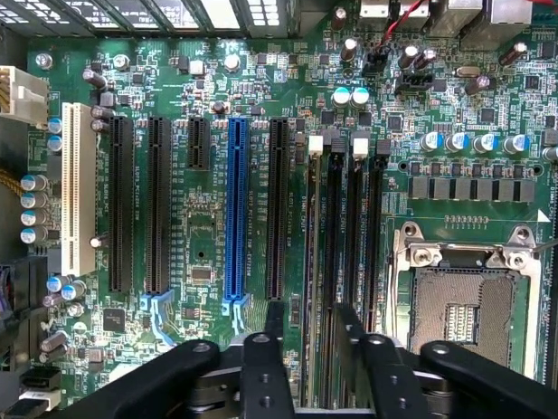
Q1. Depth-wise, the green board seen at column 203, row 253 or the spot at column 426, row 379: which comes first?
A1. the spot at column 426, row 379

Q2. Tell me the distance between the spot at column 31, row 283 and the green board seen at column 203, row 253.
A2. 87 millimetres

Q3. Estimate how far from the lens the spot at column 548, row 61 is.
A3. 174 millimetres

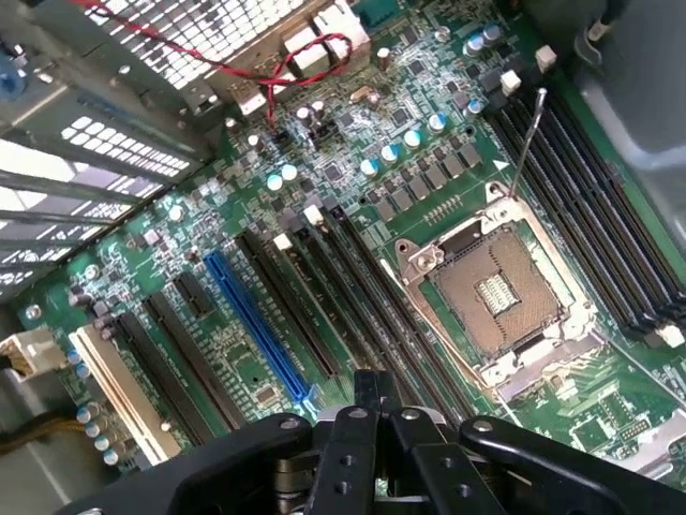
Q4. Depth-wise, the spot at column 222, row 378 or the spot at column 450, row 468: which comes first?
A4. the spot at column 450, row 468

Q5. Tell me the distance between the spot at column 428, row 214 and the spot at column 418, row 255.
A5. 23 millimetres

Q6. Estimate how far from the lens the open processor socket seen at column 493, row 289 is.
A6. 222 millimetres

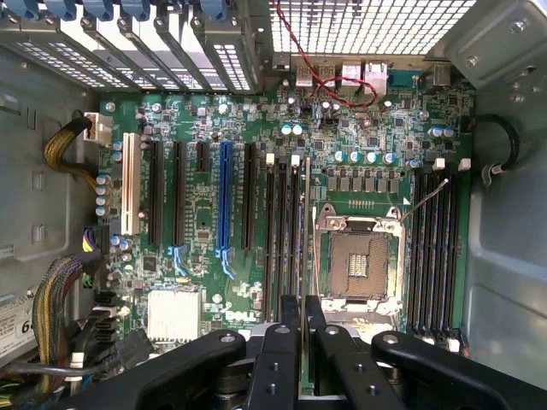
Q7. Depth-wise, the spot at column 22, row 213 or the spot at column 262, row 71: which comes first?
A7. the spot at column 22, row 213

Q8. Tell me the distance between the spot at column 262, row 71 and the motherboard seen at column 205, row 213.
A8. 129 millimetres

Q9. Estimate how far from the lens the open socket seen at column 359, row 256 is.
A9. 287 millimetres

